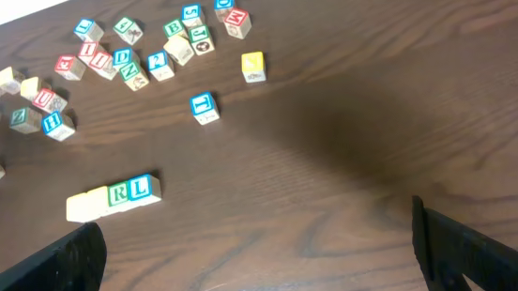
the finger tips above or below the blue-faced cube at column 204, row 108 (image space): below
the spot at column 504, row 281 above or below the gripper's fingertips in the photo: below
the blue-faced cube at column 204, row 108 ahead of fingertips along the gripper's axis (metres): 0.320
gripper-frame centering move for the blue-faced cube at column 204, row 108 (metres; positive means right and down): -0.065, 0.070
